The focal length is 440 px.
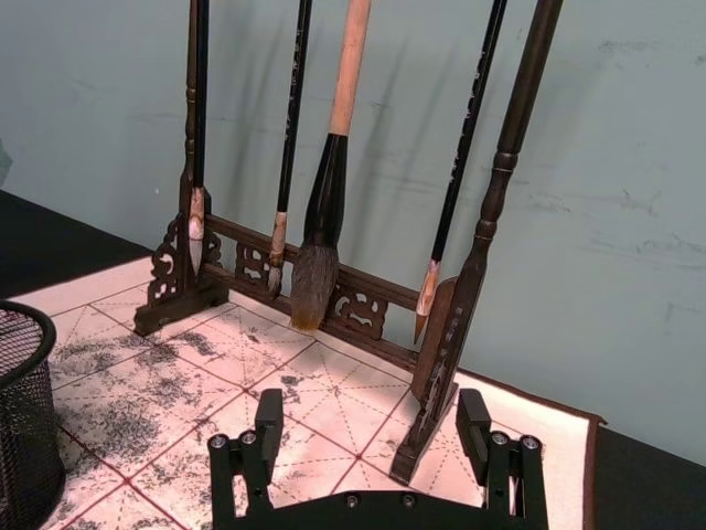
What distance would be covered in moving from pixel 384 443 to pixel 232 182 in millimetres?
315

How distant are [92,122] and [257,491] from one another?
23.07 inches

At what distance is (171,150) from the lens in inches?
20.03

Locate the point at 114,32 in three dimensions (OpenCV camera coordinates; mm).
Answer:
(-277, -272, 504)

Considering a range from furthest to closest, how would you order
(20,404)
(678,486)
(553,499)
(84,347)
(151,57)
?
(151,57)
(84,347)
(678,486)
(553,499)
(20,404)

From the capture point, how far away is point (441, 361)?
0.28 meters

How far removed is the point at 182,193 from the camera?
1.207 ft

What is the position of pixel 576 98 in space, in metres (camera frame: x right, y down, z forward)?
(0.167, -0.123, 0.319)

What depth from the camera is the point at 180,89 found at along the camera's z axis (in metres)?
0.48

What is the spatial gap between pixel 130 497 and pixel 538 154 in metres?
0.36

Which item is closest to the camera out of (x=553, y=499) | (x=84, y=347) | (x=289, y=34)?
(x=553, y=499)

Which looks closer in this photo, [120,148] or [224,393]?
[224,393]

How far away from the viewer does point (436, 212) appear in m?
0.39

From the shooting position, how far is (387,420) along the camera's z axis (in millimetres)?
326

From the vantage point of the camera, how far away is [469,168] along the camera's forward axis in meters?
0.36

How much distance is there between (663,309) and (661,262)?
3.7 cm

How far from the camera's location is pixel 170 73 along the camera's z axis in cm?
48.3

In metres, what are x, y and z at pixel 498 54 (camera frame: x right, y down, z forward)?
(0.114, -0.163, 0.333)

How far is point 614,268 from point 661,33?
6.51 inches

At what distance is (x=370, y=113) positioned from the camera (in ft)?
1.27

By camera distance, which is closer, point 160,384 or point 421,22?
point 160,384

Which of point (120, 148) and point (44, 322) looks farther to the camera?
point (120, 148)

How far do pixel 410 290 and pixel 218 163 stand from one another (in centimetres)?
28.9
